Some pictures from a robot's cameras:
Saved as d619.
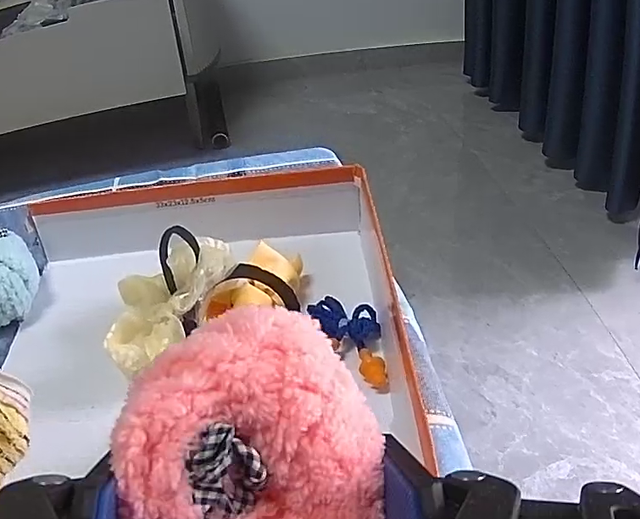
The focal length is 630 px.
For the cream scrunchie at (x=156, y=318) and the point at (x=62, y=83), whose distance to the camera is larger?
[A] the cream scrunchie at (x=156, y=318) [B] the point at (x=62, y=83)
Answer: [B]
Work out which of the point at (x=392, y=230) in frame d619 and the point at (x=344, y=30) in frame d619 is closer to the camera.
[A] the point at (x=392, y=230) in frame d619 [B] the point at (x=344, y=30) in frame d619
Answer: [A]
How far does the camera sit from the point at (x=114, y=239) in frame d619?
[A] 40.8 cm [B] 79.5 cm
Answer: [A]
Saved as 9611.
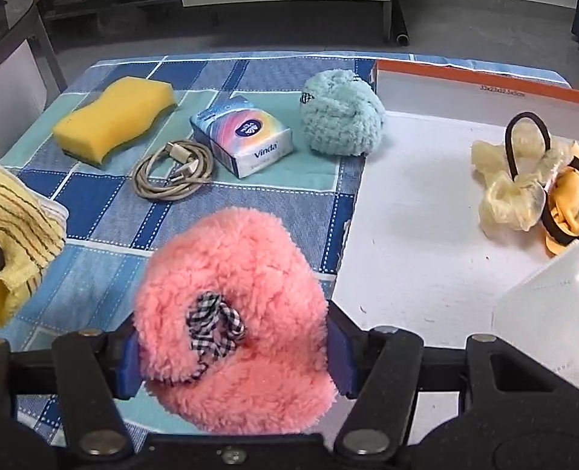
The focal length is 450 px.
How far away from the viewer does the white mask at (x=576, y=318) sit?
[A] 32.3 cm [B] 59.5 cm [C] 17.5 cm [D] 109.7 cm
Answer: [C]
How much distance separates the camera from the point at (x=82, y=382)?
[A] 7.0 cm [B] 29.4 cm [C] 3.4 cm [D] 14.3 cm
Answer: [A]
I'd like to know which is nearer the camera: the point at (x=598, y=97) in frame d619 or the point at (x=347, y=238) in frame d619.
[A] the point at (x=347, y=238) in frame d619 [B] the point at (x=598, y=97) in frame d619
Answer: [A]
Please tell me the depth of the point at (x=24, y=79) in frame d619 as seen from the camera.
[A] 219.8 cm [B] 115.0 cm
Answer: [B]
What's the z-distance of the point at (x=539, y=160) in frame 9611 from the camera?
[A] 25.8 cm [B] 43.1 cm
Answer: [A]
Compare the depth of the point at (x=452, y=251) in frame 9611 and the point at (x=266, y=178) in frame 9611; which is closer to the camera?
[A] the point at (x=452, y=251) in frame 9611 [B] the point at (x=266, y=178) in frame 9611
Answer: [A]
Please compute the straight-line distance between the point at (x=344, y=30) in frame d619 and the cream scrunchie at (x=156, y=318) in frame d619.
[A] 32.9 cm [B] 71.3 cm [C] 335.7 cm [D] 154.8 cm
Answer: [D]
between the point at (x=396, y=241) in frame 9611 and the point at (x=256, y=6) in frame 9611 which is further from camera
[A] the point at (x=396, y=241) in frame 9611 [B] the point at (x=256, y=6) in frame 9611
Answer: [B]
